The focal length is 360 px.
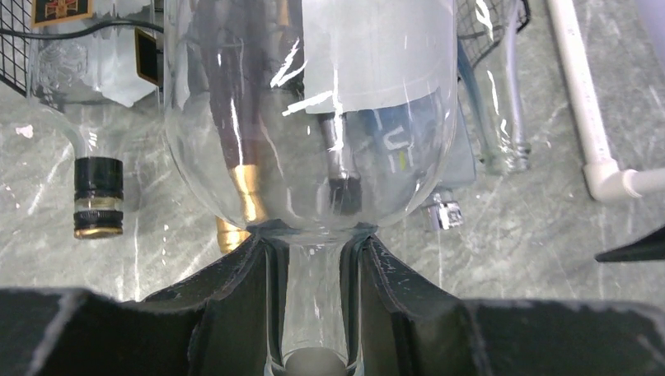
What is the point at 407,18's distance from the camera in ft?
0.326

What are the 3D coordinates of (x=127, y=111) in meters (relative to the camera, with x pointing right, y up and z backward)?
(-0.182, 0.068, -0.314)

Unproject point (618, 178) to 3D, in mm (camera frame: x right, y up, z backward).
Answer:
(327, 10, -401)

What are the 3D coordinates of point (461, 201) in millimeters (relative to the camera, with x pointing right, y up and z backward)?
(142, -14, -389)

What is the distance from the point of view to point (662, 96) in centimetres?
50.7

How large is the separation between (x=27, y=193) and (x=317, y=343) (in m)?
0.296

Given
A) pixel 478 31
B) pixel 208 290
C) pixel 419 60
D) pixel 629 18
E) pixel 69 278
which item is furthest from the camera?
pixel 629 18

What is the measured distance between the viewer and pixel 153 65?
276 millimetres

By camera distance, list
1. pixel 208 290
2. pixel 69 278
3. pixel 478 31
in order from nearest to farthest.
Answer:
pixel 208 290
pixel 478 31
pixel 69 278

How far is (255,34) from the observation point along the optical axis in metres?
0.095

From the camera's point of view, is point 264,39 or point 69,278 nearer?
point 264,39

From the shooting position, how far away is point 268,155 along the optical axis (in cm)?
10.0

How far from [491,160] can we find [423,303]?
18.5 centimetres

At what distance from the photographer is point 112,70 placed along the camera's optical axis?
0.821 feet

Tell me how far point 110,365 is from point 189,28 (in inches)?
3.60

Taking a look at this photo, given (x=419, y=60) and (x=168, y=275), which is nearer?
(x=419, y=60)

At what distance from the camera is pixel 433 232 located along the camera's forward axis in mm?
373

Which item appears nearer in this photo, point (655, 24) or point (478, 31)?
point (478, 31)

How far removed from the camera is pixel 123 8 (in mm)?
257

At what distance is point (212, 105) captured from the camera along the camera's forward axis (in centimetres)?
10.1

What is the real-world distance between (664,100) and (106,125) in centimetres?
70.8

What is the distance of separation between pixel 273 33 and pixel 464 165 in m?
0.248

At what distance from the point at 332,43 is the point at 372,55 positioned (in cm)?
1.1
